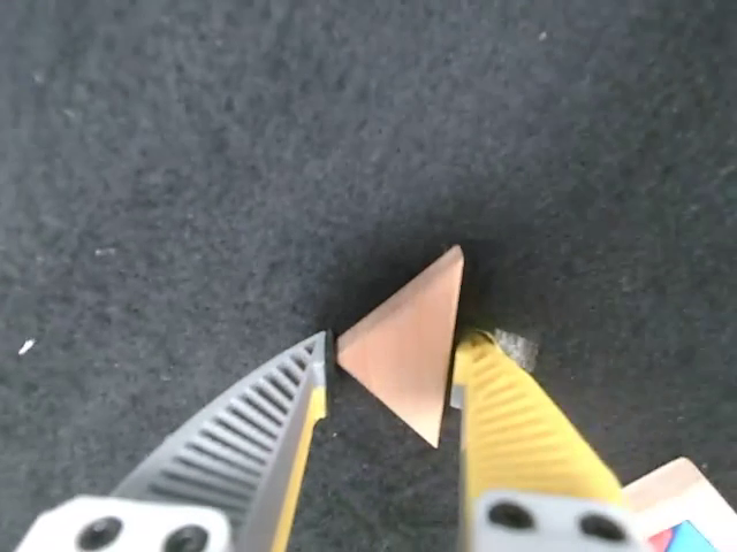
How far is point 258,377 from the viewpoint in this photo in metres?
0.105

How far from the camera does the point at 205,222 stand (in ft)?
0.317

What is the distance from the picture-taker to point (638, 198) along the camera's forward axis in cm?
9.4

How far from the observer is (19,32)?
0.269 feet

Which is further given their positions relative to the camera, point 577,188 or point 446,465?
point 446,465

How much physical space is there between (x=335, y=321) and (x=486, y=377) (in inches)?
1.27

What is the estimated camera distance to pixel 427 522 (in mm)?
135

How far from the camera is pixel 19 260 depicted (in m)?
0.100

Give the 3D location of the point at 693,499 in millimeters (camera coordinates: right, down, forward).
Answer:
(82, 56, 127)

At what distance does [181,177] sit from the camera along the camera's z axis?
0.093 metres

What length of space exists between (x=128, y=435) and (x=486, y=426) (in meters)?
0.081

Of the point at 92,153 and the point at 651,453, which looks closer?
the point at 92,153

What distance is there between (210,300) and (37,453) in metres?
0.062

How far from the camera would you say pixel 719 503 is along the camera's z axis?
0.128m

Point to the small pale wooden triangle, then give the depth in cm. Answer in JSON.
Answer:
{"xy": [415, 312], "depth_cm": 10.3}

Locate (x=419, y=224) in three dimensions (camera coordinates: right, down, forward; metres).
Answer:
(0.012, -0.008, 0.097)

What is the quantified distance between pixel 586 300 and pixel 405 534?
0.078m
